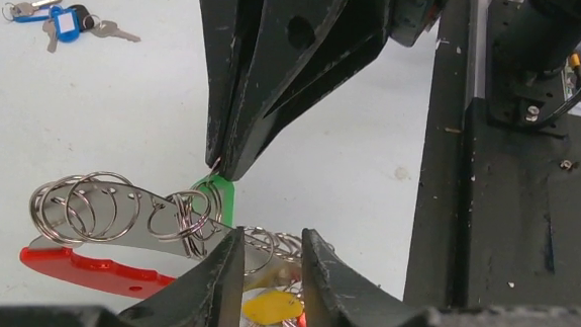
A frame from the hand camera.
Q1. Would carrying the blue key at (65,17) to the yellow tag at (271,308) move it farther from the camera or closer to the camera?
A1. closer

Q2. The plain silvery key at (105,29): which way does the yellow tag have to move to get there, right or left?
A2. left

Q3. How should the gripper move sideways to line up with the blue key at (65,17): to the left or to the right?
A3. left

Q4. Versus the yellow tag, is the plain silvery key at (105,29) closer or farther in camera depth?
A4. farther

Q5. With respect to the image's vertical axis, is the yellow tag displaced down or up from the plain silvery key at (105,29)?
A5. down

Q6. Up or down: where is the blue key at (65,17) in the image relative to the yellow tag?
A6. up

